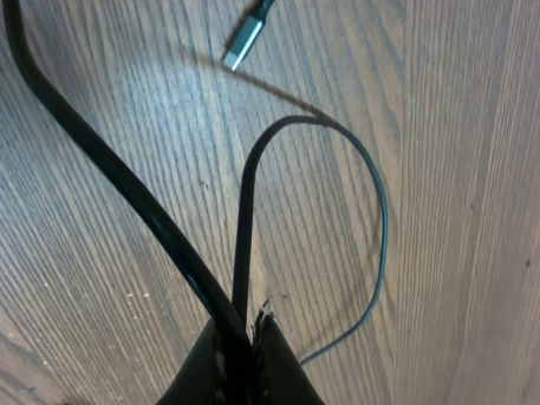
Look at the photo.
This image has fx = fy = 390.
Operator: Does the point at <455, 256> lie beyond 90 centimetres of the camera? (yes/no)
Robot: No.
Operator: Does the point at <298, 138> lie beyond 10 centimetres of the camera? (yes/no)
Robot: Yes.
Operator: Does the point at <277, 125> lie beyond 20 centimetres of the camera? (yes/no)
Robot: Yes.
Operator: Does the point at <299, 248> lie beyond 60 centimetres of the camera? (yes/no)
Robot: No.
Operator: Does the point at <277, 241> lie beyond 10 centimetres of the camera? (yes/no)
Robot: Yes.
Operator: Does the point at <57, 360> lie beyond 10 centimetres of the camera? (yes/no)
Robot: Yes.
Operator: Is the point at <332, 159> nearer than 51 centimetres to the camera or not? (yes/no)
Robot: Yes.
